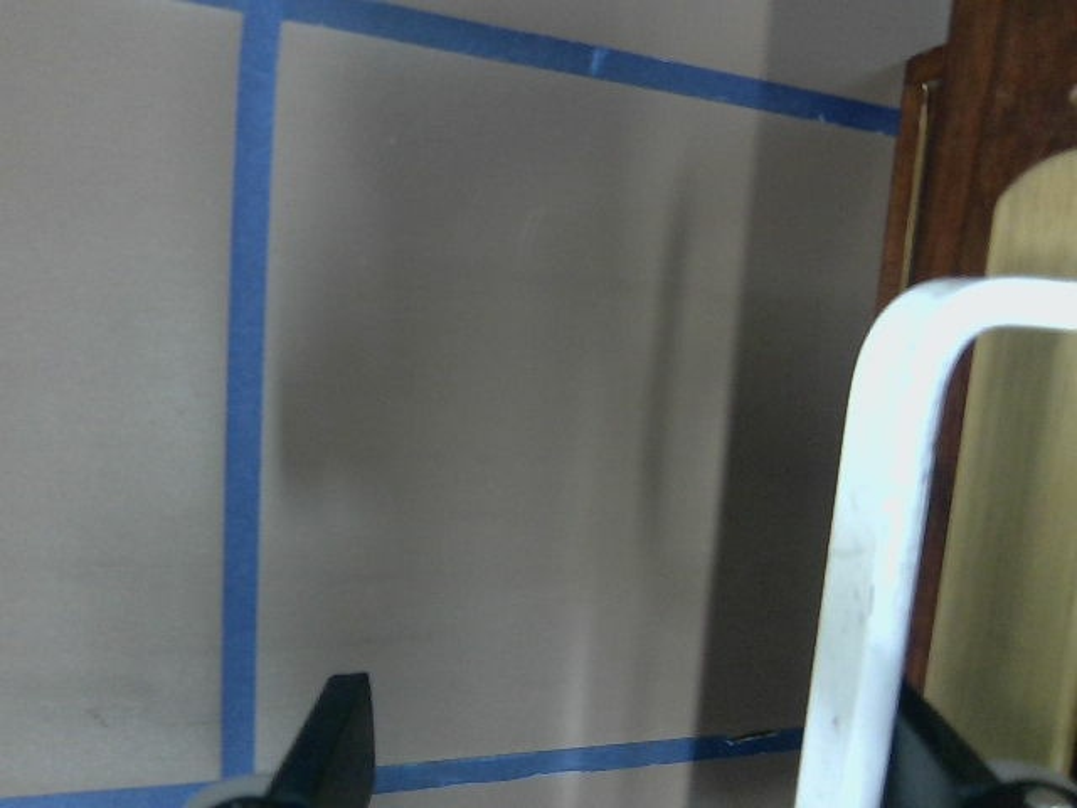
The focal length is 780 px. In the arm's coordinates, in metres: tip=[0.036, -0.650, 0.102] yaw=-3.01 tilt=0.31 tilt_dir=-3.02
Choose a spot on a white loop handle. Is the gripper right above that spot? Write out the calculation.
White loop handle: pixel (867, 558)
Where the gripper would land: (484, 544)
Error right in the picture ≈ 0.032 m
Error up in the picture ≈ 0.036 m
Picture right, in the arm's axes = (cos(yaw), sin(yaw)) = (cos(-3.01), sin(-3.01)) = (-0.991, -0.131)
Picture up, in the arm's axes = (-sin(yaw), cos(yaw)) = (0.131, -0.991)
Move = error right * picture right + error up * picture up = 0.032 * (-0.991, -0.131) + 0.036 * (0.131, -0.991) = (-0.027, -0.040) m
Target = tip + move = (0.036, -0.650) + (-0.027, -0.040) = (0.009, -0.690) m
Distance to move = sqrt((-0.027)^2 + (-0.040)^2) = 0.048 m
Lined up (within 0.02 m)? 0.048 >= 0.02, so no
